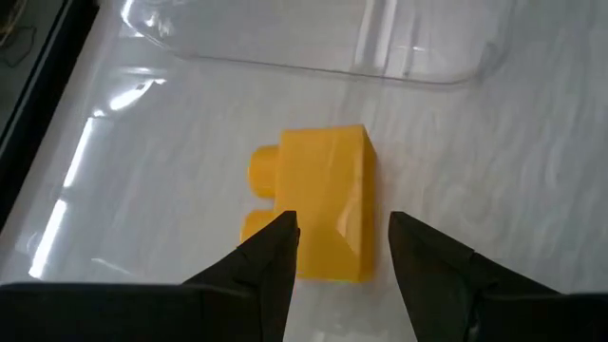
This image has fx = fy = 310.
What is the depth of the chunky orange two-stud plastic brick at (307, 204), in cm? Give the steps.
Physical size ≈ 6.2 cm
Edges: (307, 277), (309, 129)
Size in the image = √((309 − 307)² + (277 − 129)²) = 148 px
Depth = focal length × physical size / size in the image = 310 × 6.2 / 148 = 13.0 cm
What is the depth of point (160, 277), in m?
0.187
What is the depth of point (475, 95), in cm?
14.8
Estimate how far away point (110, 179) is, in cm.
22.2
